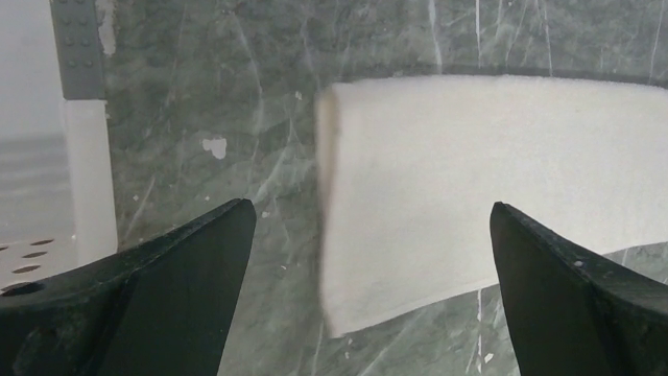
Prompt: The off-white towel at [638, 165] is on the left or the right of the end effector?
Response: Right, that's it.

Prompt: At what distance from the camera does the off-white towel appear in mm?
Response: Approximately 418 millimeters.

